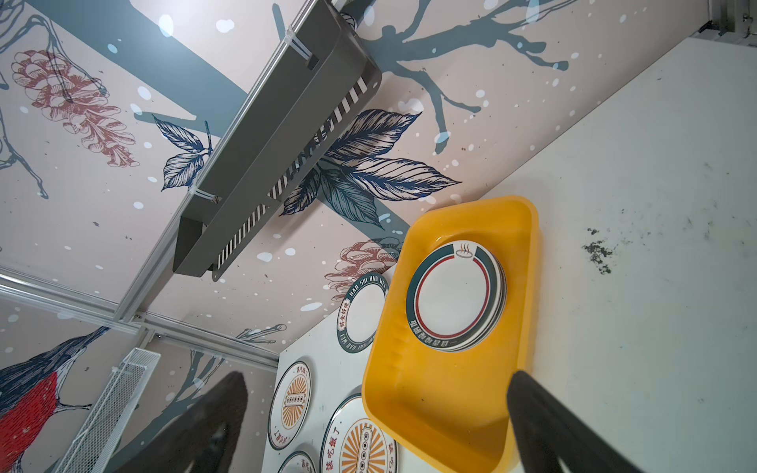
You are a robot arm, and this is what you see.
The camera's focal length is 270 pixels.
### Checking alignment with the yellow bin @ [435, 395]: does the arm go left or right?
Going by the photo, right.

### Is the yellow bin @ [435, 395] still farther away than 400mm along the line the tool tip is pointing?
no

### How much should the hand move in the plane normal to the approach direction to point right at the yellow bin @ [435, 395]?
Move 94mm to the right and 316mm down.

